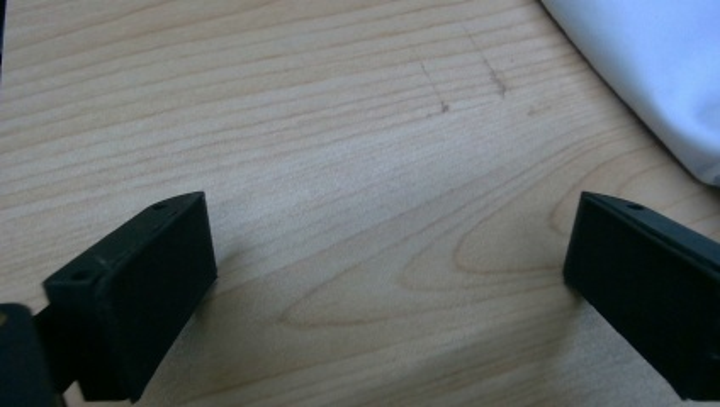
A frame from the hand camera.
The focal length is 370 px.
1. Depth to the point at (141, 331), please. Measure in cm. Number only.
6.2
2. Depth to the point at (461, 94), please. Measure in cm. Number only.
11.9
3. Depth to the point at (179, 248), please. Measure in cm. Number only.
7.2
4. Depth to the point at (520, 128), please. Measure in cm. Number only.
11.3
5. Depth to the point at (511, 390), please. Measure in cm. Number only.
8.4
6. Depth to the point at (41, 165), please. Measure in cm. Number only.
10.7
